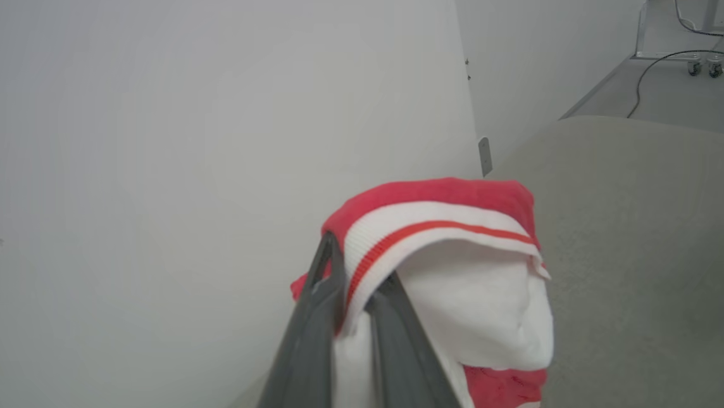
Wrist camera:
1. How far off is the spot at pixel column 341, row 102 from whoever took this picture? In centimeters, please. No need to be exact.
~50 cm
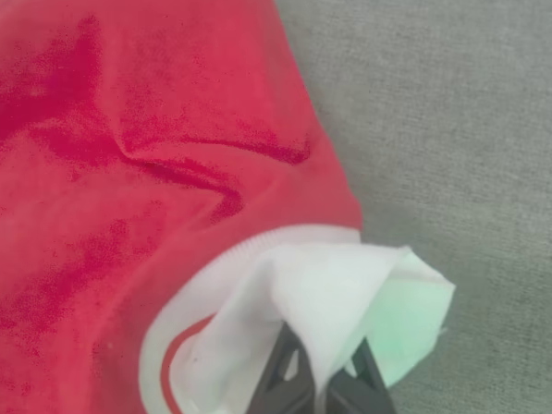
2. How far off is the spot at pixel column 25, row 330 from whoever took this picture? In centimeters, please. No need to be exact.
~16 cm
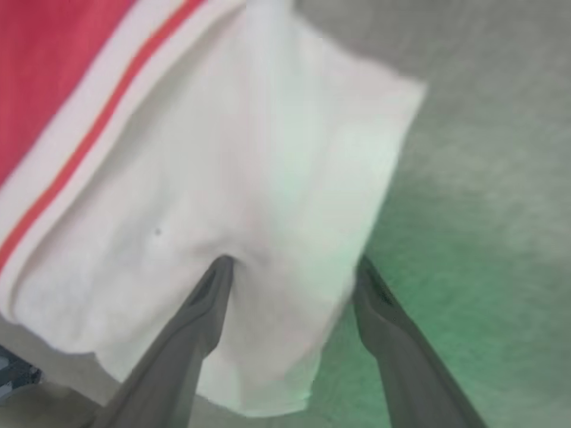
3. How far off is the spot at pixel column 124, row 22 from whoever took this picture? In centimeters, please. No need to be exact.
~10 cm
